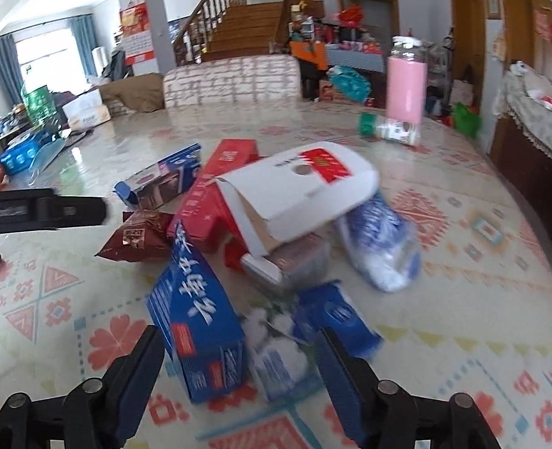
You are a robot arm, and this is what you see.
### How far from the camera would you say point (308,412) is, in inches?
It's roughly 5.1 in from the lens.

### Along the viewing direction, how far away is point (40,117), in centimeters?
66.6 cm from the camera.

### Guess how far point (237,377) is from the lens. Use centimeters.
Point (237,377) sits about 12.9 cm away.

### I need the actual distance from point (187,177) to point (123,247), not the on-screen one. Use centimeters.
~14.6 cm

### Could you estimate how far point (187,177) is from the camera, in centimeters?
I'd say 31.8 cm.

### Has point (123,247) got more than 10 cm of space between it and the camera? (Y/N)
Y

